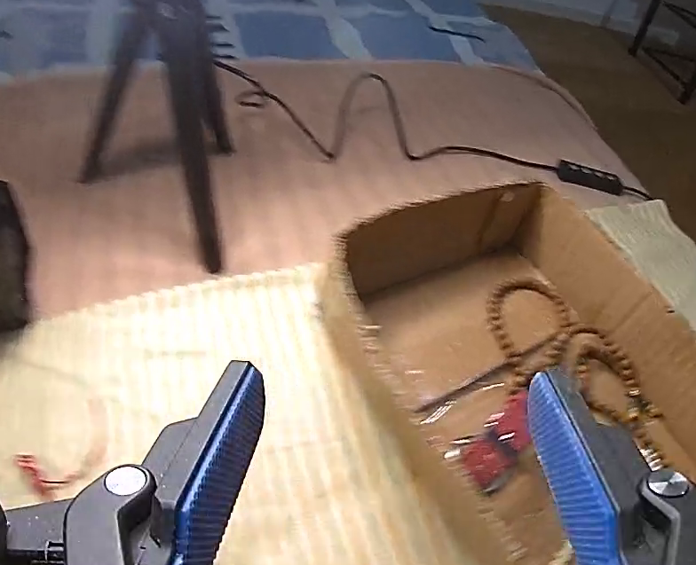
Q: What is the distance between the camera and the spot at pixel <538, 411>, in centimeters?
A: Approximately 10.9 cm.
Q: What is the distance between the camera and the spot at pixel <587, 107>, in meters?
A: Approximately 1.314 m.
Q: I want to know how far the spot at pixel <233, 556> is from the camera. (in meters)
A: Approximately 0.222 m.
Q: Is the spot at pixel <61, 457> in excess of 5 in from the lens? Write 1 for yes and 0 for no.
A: 1
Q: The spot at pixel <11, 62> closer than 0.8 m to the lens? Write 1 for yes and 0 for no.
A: 1
